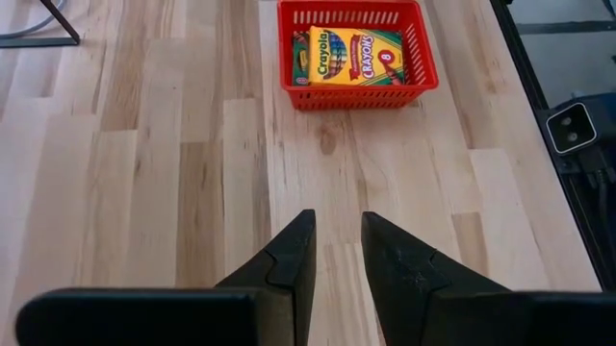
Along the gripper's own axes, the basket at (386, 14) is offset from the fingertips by 74mm right, 106mm up and 287mm forward.
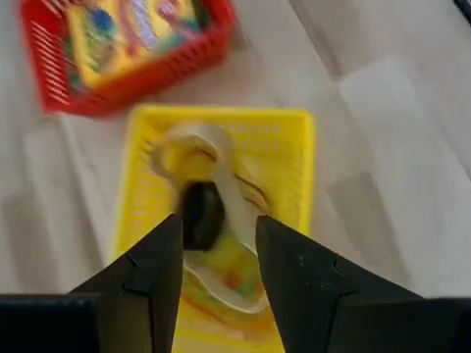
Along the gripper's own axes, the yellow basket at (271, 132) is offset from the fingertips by 42mm right, 14mm up and 103mm forward.
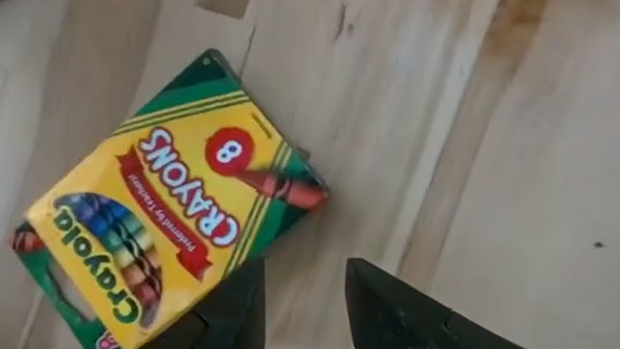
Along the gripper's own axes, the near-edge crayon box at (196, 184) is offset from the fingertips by 35mm left, 10mm up and 49mm forward.
